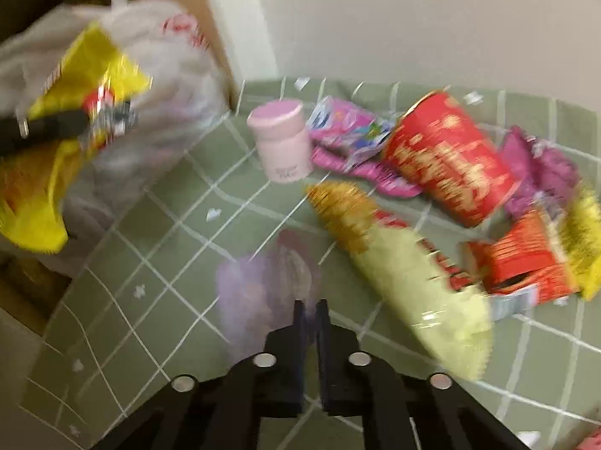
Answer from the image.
(1) At a 5 in opening, is the pink jar too wide for the gripper fingers?
Solution: no
(2) Imagine the robot picked up the green-gold snack bag at (414, 280) and placed it at the green checked cloth at (159, 255). Would it have moved the object closer to the camera or farther from the camera?
Solution: farther
(3) Which way must the green checked cloth at (159, 255) move to reach the green-gold snack bag at (414, 280), left or right?
Solution: right
(4) Getting the pink jar to the red paper cup means moving it which way on screen, right or left?
Solution: right
(5) If the green-gold snack bag at (414, 280) were pushed to the pink jar, would it move closer to the viewer or farther from the viewer?
Solution: farther
(6) Starting from the pink jar, which way in the image do you go to reach the green checked cloth at (159, 255): up or down?
Solution: down
